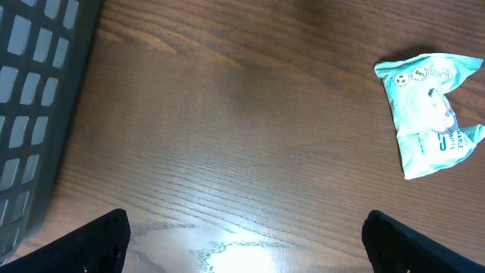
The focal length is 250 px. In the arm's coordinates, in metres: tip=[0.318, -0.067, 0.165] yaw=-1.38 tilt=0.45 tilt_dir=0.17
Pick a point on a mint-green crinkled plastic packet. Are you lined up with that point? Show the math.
Mint-green crinkled plastic packet: pixel (436, 144)
Spot straight below the gripper: (241, 166)
Offset right in the picture ≈ 0.210 m
Offset up in the picture ≈ 0.027 m
Picture right, in the arm's axes = (cos(yaw), sin(yaw)) = (cos(-1.38), sin(-1.38)) = (0.190, -0.982)
Picture up, in the arm's axes = (-sin(yaw), cos(yaw)) = (0.982, 0.190)
Move = offset right × picture right + offset up × picture up = 0.210 × (0.190, -0.982) + 0.027 × (0.982, 0.190) = (0.066, -0.201) m
Target = tip + move = (0.318, -0.067) + (0.066, -0.201) = (0.384, -0.268) m
Distance to move = √(0.066² + (-0.201)²) = 0.212 m
Lined up (within 0.02 m)? 0.212 ≥ 0.02, so no
